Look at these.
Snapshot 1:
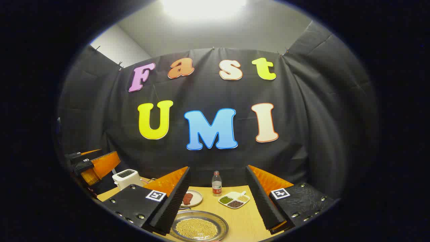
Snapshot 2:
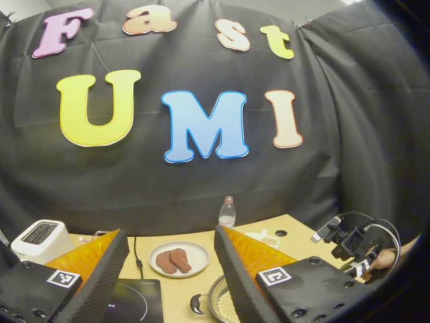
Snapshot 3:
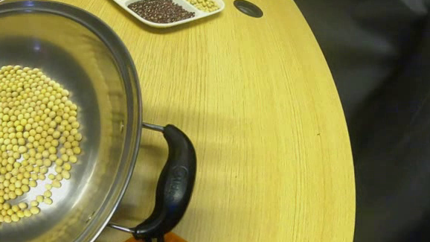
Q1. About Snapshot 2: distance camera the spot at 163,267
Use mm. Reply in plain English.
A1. That's 509 mm.

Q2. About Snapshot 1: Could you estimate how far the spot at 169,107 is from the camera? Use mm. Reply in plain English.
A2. About 731 mm from the camera.

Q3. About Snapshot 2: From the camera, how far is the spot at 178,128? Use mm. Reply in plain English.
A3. About 694 mm.

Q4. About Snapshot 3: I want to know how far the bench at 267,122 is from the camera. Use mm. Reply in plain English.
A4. 261 mm from the camera.

